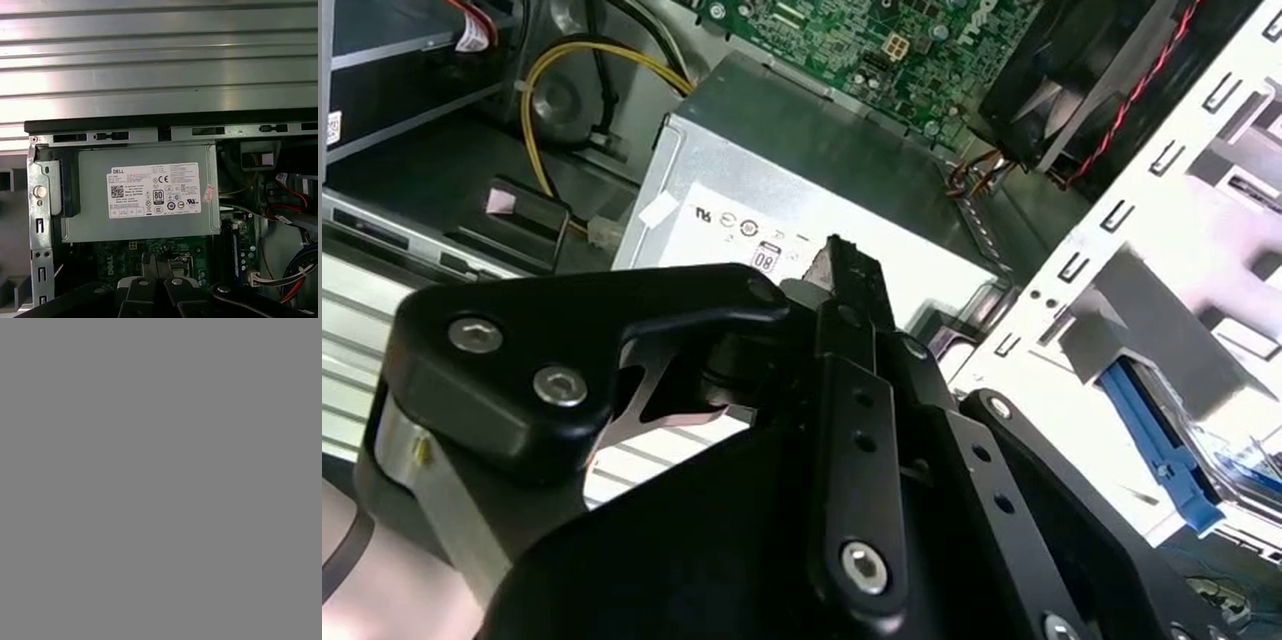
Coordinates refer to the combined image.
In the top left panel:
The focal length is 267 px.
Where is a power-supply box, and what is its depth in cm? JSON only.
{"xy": [139, 193], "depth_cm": 22.3}
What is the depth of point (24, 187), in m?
0.358
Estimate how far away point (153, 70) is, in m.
0.387
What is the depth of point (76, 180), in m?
0.219
